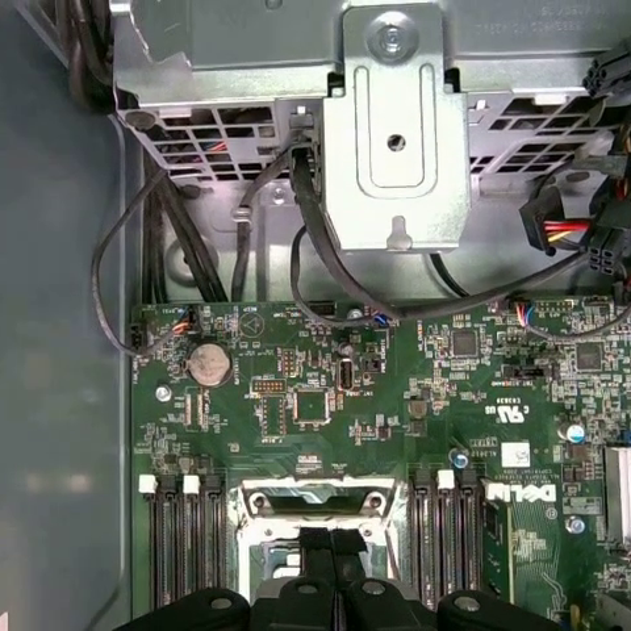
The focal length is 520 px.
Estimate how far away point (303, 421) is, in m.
0.252
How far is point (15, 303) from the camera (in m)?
0.159
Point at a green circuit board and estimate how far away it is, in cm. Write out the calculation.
Position in the image: (466, 397)
Opposite edges: (132, 464), (603, 467)
Apparent size = √((603 − 132)² + (467 − 464)²) = 471 px
Real size ≈ 22.5 cm
Depth = focal length × real size ÷ apparent size = 520 × 22.5 ÷ 471 = 24.8 cm
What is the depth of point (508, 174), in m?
0.259
